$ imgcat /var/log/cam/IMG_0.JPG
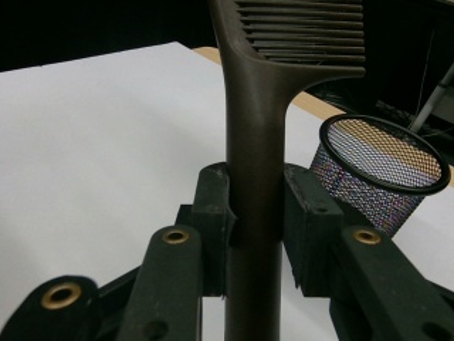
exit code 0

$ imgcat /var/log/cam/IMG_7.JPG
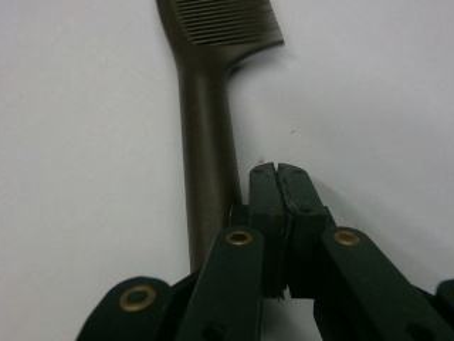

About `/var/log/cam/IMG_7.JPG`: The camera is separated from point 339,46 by 128 mm.
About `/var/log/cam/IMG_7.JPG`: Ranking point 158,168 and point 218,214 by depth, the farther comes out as point 158,168.
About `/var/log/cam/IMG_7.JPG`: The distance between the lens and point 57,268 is 118 mm.
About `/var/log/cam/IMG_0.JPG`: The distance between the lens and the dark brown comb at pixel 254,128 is 77 mm.
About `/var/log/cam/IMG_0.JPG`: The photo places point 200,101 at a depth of 424 mm.
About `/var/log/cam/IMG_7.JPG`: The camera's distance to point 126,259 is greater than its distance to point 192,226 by 21 mm.
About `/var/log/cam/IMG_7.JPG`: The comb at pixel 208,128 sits 115 mm from the camera.
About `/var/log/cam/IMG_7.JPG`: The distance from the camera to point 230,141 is 116 mm.
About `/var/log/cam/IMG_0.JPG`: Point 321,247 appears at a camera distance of 70 mm.
